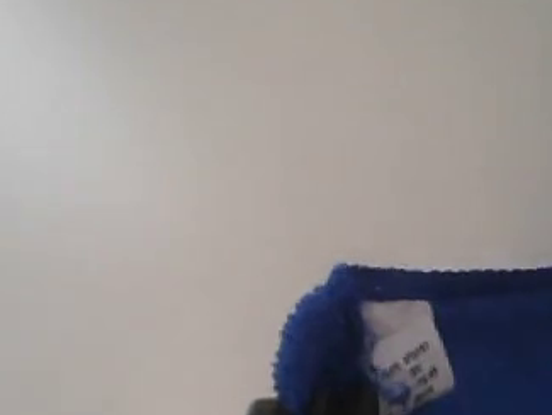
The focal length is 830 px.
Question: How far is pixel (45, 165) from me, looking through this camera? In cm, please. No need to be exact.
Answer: 41cm

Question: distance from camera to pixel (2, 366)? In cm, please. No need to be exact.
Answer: 37cm

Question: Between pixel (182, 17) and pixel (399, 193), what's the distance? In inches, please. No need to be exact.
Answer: 6in

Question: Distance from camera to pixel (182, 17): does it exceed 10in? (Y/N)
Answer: Y

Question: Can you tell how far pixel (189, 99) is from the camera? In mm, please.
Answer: 406mm

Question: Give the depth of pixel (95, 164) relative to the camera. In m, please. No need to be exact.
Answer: 0.40m

